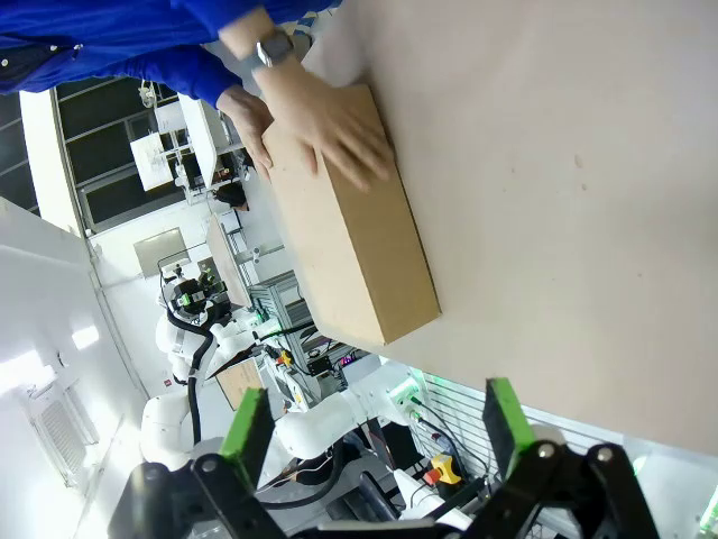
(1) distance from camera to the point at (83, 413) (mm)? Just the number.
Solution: 2898
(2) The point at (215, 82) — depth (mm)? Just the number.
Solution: 669
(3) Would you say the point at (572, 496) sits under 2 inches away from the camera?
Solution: no
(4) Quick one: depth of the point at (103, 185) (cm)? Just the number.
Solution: 519.5
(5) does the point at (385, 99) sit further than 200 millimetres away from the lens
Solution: yes
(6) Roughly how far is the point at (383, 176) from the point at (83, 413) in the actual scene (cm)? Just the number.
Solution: 371.2
